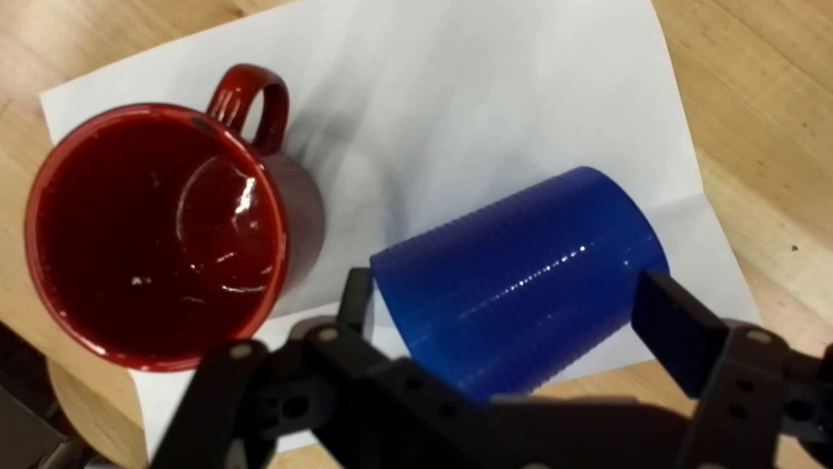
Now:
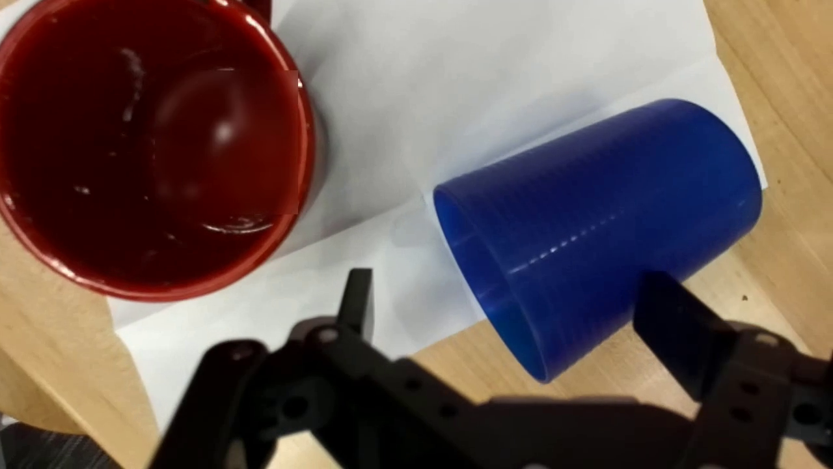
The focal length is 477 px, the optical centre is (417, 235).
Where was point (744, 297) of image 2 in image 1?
[793, 247]
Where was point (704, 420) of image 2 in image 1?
on the gripper
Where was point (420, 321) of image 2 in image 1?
hidden
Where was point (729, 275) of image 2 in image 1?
[771, 228]
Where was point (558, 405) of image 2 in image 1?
on the gripper
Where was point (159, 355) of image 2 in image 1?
hidden
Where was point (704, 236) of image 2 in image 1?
moved
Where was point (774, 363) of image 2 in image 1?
on the gripper
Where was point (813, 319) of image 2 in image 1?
out of view
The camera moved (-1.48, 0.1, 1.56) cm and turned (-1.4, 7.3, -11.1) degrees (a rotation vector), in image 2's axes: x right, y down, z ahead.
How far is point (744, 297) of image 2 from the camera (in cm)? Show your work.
Match in image 1: (793, 247)
Lens distortion: small
Corrected for the turn = (793, 247) rotated by (1.4, -7.3, 11.1) degrees = (696, 295)
Shift in x = 696 - 744 = -48 px
Pixels from centre = 696 - 417 = 279 px
Depth = (focal length * move right - pixels from centre * move ahead) / shift = (477 * (-1.48) - 279 * 1.56) / (-48) = (-705.96 - 435.24) / (-48) = -1141.2 / (-48) = 23.8 cm
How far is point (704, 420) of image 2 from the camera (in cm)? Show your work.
Match in image 1: it moves with the camera, so can't triangulate
Estimated depth ~ 8.0 cm
